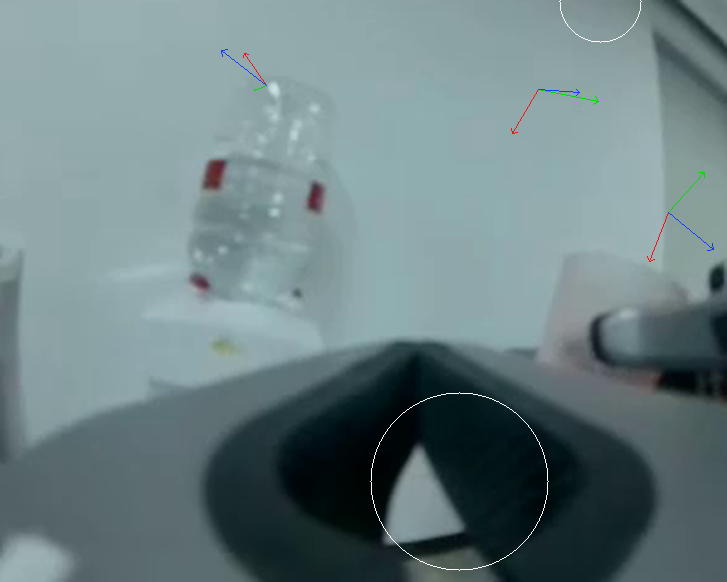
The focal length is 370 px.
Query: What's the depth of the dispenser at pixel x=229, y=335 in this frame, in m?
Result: about 0.613 meters
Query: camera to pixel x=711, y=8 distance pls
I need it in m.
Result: about 1.251 meters
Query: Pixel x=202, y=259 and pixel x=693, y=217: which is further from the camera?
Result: pixel x=693, y=217
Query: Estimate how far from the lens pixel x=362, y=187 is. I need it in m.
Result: about 0.991 meters
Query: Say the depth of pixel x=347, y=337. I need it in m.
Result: about 1.034 meters
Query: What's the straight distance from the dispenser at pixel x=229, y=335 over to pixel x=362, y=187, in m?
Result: about 0.556 meters
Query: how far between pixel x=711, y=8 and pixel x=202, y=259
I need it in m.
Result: about 3.026 meters
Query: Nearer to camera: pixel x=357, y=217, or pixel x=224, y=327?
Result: pixel x=224, y=327
